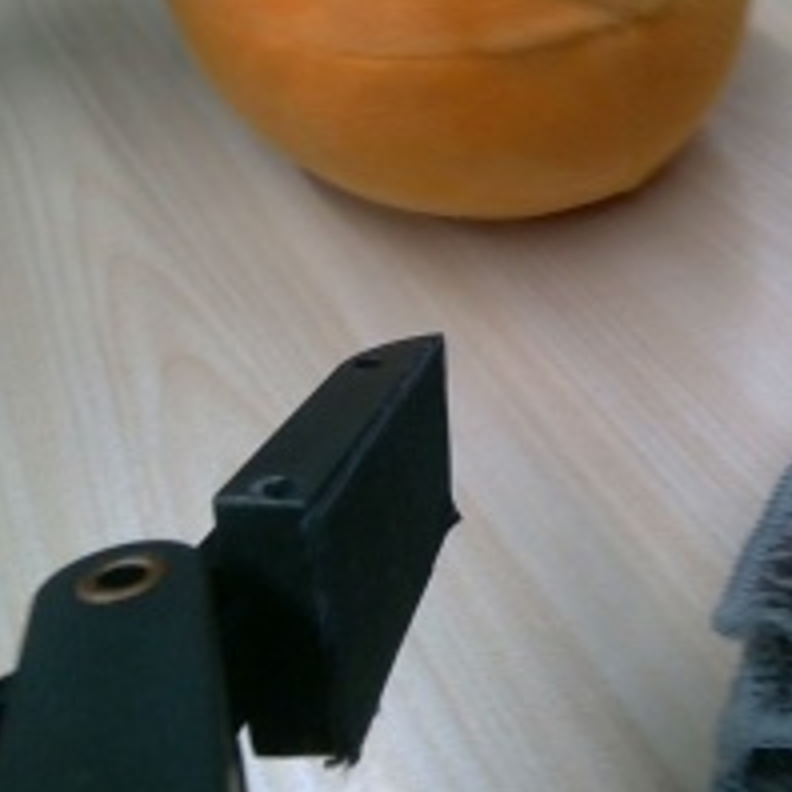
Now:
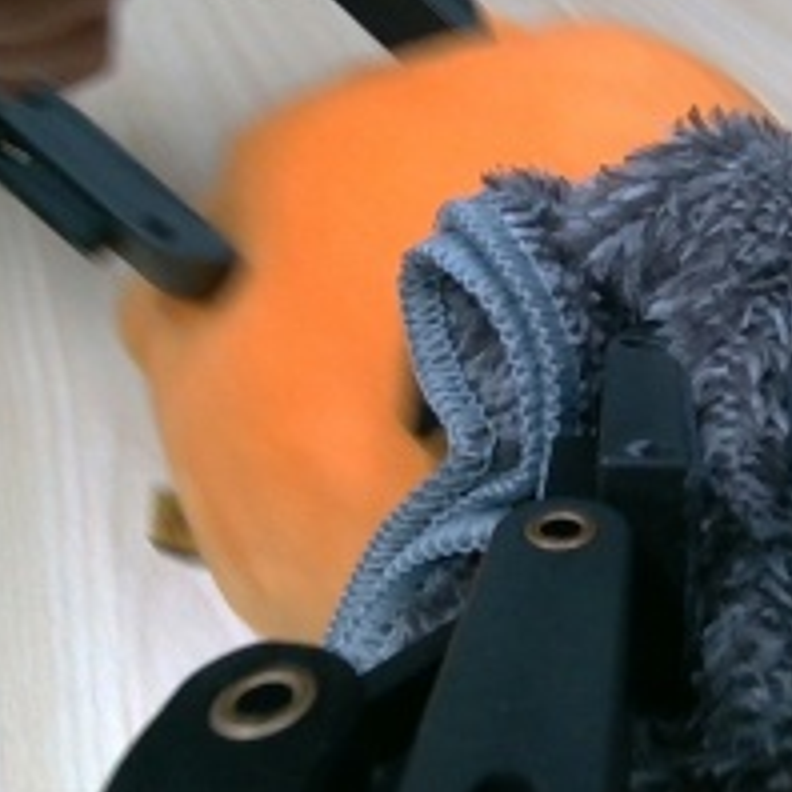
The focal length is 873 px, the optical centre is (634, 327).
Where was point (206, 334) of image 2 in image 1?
moved
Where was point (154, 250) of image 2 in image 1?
moved
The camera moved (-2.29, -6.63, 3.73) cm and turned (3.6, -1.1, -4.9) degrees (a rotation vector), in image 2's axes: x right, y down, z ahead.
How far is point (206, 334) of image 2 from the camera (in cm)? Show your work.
Match in image 1: it moved, so can't triangulate
Estimated depth ≈ 14.8 cm
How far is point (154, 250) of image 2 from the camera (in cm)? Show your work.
Match in image 1: it moved, so can't triangulate
Estimated depth ≈ 13.8 cm
